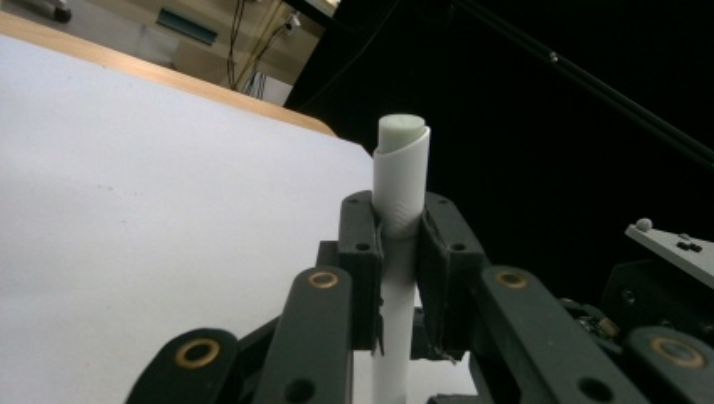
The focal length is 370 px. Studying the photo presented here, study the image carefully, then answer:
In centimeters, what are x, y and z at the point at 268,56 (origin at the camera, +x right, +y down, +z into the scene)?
(-38.6, -63.3, 158.1)

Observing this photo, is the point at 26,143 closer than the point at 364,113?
Yes

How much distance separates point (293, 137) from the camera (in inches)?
19.54

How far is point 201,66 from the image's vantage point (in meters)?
1.711

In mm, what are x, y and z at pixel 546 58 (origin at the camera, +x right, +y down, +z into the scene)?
(561, -428, 1078)

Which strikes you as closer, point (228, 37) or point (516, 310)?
point (516, 310)

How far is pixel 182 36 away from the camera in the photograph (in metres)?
1.346

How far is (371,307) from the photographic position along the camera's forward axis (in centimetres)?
7.8

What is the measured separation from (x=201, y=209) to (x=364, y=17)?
1292mm

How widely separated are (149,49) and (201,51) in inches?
14.29

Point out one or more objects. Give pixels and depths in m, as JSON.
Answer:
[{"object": "stick", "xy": [401, 169], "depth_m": 0.092}]

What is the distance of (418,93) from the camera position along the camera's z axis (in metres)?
1.462

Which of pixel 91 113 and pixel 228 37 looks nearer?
pixel 91 113

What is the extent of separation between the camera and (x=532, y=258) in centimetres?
113.0

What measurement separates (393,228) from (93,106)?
1.011 ft

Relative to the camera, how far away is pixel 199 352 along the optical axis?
5.5cm

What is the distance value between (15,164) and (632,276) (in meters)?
0.336

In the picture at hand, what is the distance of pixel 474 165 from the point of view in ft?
4.196
